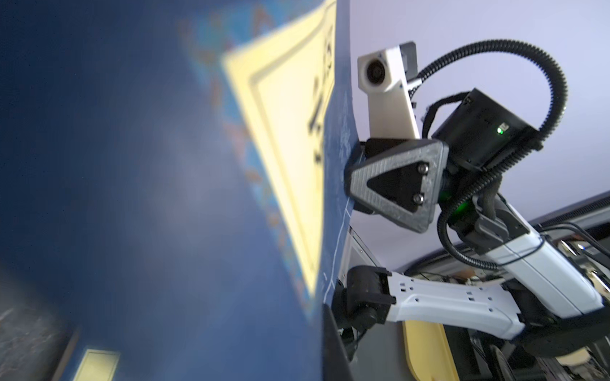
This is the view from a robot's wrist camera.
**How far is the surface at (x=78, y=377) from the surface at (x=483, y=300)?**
52.2 cm

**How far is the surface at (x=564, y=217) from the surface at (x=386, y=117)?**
62.2 cm

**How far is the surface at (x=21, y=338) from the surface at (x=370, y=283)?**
42.3 cm

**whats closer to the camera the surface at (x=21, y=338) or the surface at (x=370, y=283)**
the surface at (x=21, y=338)

